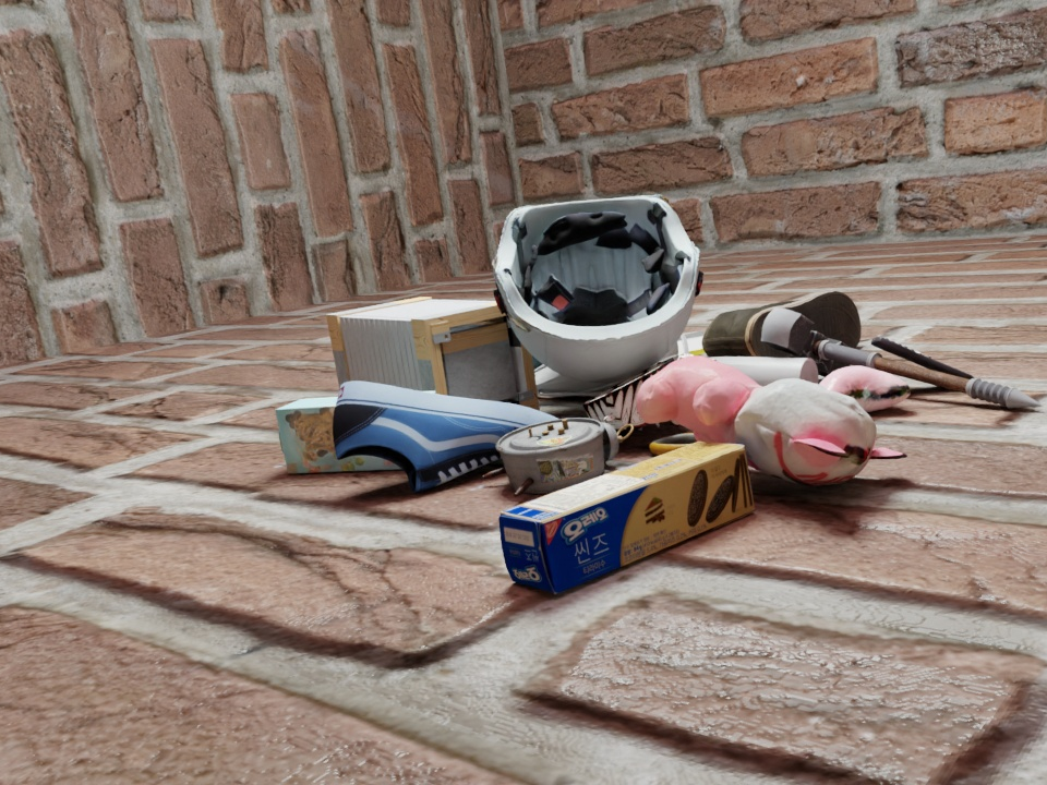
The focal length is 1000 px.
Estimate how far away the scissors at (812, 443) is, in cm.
98.3
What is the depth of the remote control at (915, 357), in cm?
114.5
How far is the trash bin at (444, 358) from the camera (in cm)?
128.3
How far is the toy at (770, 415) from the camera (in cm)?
85.9
